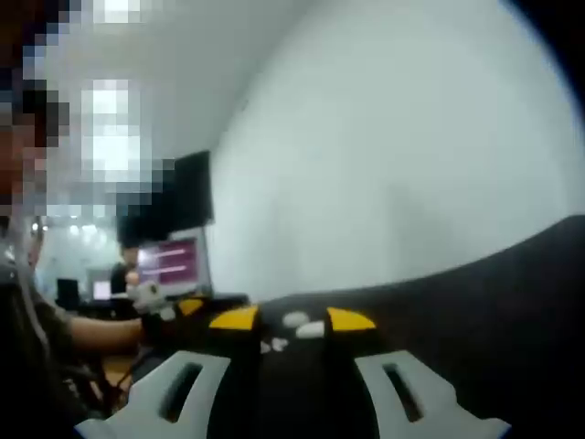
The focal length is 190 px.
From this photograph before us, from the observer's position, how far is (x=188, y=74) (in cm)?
102.9

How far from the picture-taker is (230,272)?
1825 millimetres

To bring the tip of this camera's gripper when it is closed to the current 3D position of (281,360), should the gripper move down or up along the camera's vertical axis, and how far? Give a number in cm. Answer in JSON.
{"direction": "down", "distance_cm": 13.1}

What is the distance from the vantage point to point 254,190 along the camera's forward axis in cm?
131.8

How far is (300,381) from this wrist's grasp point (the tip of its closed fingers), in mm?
112

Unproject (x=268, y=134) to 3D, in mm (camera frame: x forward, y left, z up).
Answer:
(1152, 154, 551)

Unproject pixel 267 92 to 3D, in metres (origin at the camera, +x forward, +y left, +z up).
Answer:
(1.154, 0.177, 0.909)

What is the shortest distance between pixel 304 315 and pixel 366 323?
1.051 ft

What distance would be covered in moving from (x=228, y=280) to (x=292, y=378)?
6.376 feet

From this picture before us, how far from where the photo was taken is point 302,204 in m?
0.928

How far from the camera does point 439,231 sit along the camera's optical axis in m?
0.439

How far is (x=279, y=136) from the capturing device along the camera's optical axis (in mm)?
1051

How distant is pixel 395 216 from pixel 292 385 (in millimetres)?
557

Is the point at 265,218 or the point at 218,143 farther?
the point at 218,143

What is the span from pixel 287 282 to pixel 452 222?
88.0 centimetres

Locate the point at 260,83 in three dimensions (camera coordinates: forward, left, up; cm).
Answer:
(123.9, 25.4, 108.3)

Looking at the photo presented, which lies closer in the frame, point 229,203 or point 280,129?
point 280,129

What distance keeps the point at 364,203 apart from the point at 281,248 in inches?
22.91

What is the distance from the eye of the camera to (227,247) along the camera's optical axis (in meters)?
1.851

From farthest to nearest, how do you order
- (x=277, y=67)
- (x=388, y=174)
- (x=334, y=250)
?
(x=277, y=67) → (x=334, y=250) → (x=388, y=174)

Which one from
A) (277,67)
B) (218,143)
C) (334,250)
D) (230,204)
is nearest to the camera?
(334,250)

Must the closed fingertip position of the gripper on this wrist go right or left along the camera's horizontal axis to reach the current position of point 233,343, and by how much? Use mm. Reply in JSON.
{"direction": "left", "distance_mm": 34}

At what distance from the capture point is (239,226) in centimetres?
154.5

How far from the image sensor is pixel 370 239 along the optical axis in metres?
0.638

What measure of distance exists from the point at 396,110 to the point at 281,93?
2.589ft

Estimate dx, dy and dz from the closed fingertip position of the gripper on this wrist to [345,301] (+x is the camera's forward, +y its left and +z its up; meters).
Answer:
(0.376, -0.141, -0.172)

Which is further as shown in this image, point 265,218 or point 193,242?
point 265,218
